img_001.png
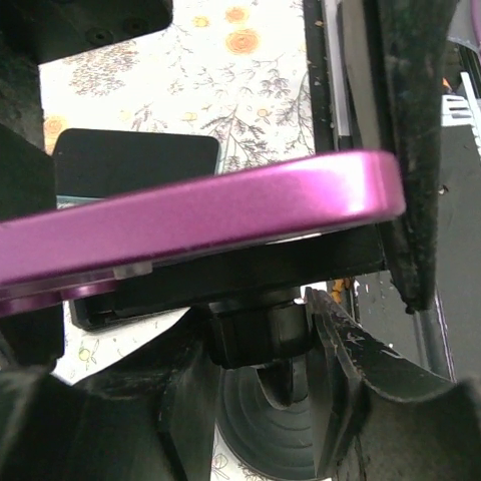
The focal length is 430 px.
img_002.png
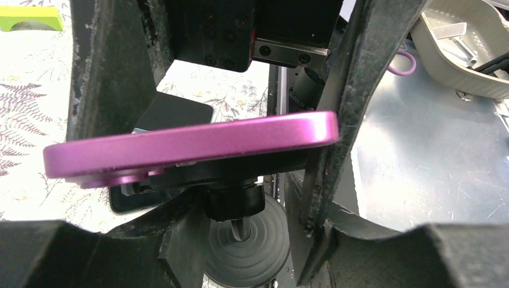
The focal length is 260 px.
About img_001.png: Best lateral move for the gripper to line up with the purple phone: left.
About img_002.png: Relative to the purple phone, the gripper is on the right.
